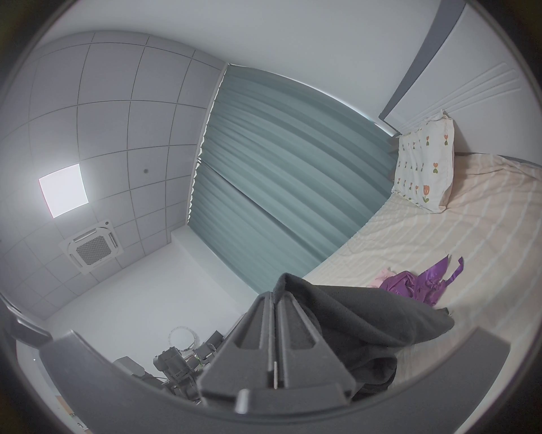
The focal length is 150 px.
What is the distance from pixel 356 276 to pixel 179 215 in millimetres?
3350

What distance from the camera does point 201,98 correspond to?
1610 millimetres

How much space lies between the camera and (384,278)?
48.1cm

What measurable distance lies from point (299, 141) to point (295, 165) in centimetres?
27.0

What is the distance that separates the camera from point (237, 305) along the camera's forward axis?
2602 millimetres

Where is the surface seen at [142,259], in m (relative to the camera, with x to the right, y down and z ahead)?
(-2.835, 0.913, 2.519)

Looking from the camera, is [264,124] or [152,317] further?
[152,317]

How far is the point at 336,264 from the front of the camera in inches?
45.23

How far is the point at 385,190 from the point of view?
4.036ft

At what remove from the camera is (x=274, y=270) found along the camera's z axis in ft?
7.881

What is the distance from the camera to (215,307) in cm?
256.9

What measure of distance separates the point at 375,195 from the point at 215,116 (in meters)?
2.381

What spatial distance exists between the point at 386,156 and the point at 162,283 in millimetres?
4086

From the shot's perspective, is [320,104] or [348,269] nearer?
[348,269]

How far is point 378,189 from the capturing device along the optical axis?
1264 mm

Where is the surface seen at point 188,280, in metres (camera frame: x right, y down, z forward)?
(-1.739, 1.338, 2.714)

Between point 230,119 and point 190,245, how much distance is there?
8.669 feet

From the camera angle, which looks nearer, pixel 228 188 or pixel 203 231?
pixel 228 188

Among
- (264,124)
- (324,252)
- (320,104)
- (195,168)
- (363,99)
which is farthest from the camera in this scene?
(195,168)

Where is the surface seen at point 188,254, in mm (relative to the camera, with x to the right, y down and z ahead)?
(-1782, 791, 2872)

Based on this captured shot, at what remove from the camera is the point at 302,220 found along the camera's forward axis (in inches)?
71.42

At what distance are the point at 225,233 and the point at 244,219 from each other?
2.040 feet

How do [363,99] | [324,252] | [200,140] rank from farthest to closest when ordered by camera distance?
[200,140], [324,252], [363,99]
